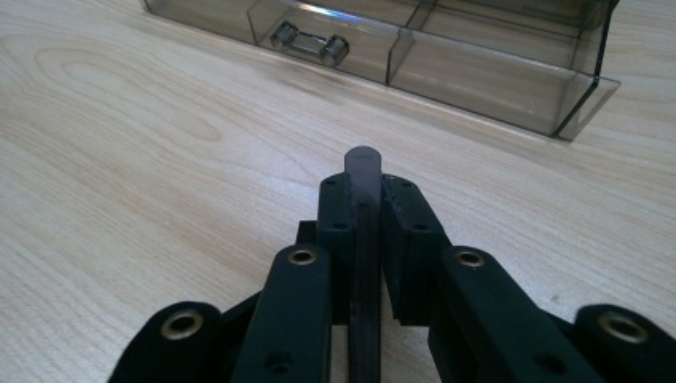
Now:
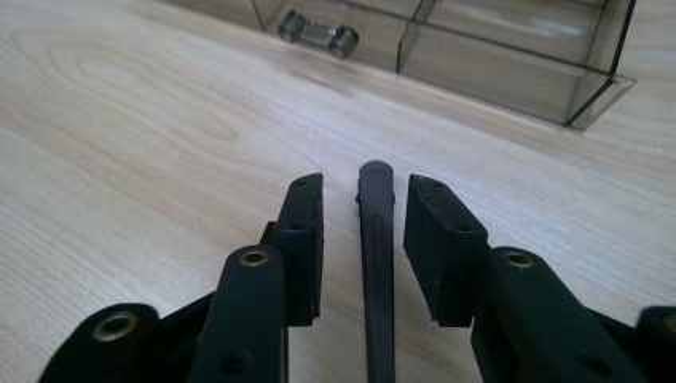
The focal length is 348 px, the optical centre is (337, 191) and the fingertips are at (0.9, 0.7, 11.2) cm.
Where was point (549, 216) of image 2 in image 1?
[541, 220]
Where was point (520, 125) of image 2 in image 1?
[509, 135]
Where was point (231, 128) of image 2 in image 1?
[216, 129]
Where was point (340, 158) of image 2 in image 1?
[327, 160]
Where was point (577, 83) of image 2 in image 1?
[563, 94]
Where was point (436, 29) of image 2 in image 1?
[429, 35]
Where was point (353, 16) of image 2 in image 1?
[344, 28]
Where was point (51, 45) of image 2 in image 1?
[40, 50]
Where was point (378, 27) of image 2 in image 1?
[369, 38]
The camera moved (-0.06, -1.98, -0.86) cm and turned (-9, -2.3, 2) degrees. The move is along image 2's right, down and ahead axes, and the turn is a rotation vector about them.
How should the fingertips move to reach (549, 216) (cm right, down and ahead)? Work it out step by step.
Same point in image 1: (541, 220)
Lens distortion: small
Without the rotation = (541, 220) rotated by (9, 2.3, -2) degrees = (560, 158)
Disparity in y = 158 - 216 = -58 px
Pixels from centre = 158 - 191 = -33 px
Depth = (focal length * move down - pixels from centre * move ahead) / disparity = (348 * (-1.98) - (-33) * (-0.86)) / (-58) = (-689.04 - 28.38) / (-58) = -717.42 / (-58) = 12.4 cm
Right of the camera = (x - centre x) * depth / focal length = (549 - 337) * 12.4 / 348 = 7.6 cm
Down from the camera = (y - centre y) * depth / focal length = (216 - 191) * 12.4 / 348 = 0.9 cm
From the fingertips = (right, down, depth) - fingertips = (7.6, 0.9, 12.4) - (0.9, 0.7, 11.2) = (6.7, 0.2, 1.2) cm
Between the fingers? no
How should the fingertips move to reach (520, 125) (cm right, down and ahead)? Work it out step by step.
Same point in image 1: (509, 135)
Lens distortion: small
Without the rotation = (509, 135) rotated by (9, 2.3, -2) degrees = (531, 68)
Disparity in y = 68 - 125 = -57 px
Pixels from centre = 68 - 191 = -123 px
Depth = (focal length * move down - pixels from centre * move ahead) / disparity = (348 * (-1.98) - (-123) * (-0.86)) / (-57) = (-689.04 - 105.78) / (-57) = -794.82 / (-57) = 13.9 cm
Right of the camera = (x - centre x) * depth / focal length = (520 - 337) * 13.9 / 348 = 7.3 cm
Down from the camera = (y - centre y) * depth / focal length = (125 - 191) * 13.9 / 348 = -2.6 cm
From the fingertips = (right, down, depth) - fingertips = (7.3, -2.6, 13.9) - (0.9, 0.7, 11.2) = (6.4, -3.3, 2.7) cm
Between the fingers? no
